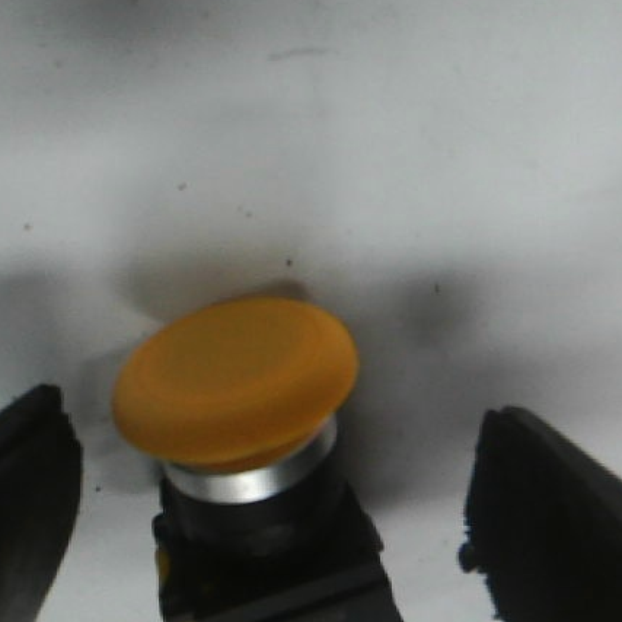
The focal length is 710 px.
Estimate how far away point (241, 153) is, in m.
0.118
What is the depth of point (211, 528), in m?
0.108
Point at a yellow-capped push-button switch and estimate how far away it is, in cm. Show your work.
Pixel: (233, 385)
Edges: (121, 431), (351, 339)
Span in the image = sqrt((351 - 121)**2 + (431 - 339)**2) = 248 px
Physical span ~ 3.8 cm
Distance from the camera = focal length * physical span / span in the image = 710 * 3.8 / 248 = 10.9 cm
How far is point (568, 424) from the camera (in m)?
0.152
